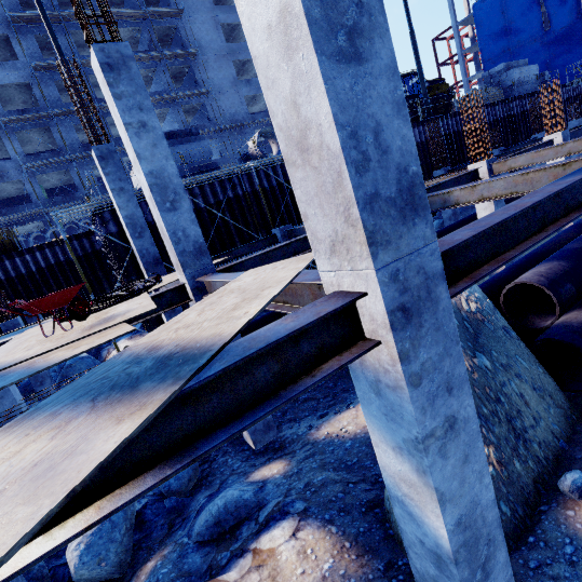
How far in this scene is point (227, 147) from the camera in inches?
1616

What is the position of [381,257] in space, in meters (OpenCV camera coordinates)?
(0.56, -0.21, 2.15)

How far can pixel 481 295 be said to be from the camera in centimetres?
611

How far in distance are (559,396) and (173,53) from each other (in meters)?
44.0

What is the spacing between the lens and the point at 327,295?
2.50m

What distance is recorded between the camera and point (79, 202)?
1267 inches

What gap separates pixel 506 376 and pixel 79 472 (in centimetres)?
566

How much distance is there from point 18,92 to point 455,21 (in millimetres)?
60320

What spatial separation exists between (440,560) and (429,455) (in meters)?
1.14

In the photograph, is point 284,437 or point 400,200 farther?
point 284,437

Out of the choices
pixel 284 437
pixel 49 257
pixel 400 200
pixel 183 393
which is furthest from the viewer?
pixel 49 257

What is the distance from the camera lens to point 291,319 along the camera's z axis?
224cm

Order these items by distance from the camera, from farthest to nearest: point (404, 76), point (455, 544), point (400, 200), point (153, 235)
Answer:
point (404, 76), point (153, 235), point (455, 544), point (400, 200)

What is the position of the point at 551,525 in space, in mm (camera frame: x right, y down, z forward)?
(2956, 2668, 3975)

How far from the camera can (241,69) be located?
149 feet

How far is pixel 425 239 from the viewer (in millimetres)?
2349

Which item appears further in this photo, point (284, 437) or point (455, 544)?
point (284, 437)

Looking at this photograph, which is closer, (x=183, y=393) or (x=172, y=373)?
(x=183, y=393)

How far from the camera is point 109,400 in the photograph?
1.81 meters

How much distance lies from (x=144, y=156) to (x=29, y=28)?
1555 inches

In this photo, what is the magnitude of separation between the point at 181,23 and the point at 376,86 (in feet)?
155

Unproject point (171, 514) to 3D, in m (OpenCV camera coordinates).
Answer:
(-2.55, 4.74, 7.20)

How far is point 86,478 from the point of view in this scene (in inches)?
46.4
